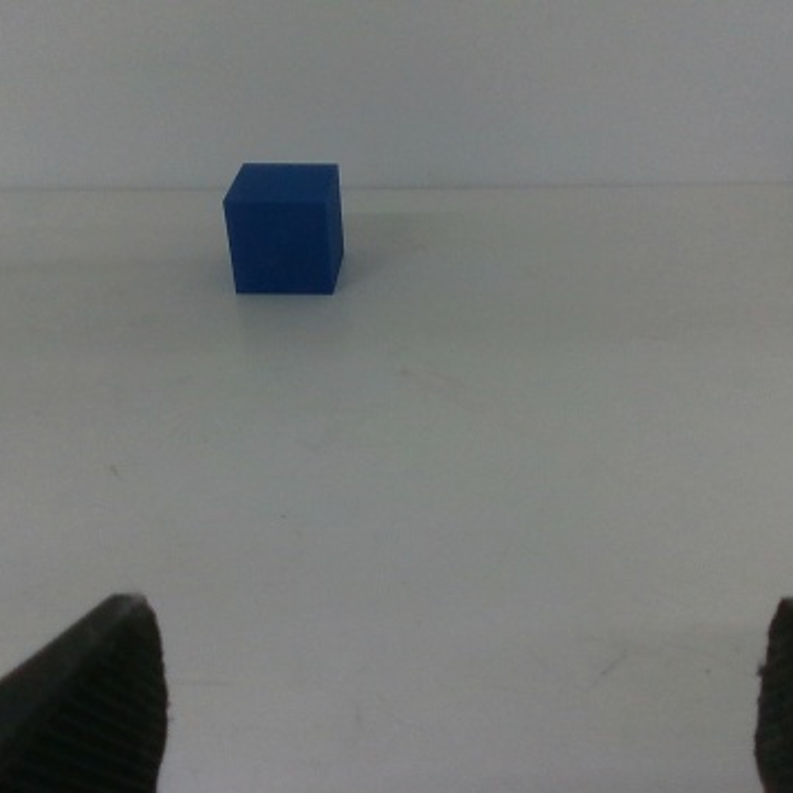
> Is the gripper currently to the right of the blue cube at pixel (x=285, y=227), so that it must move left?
yep
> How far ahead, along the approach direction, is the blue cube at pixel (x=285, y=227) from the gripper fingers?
0.395 m
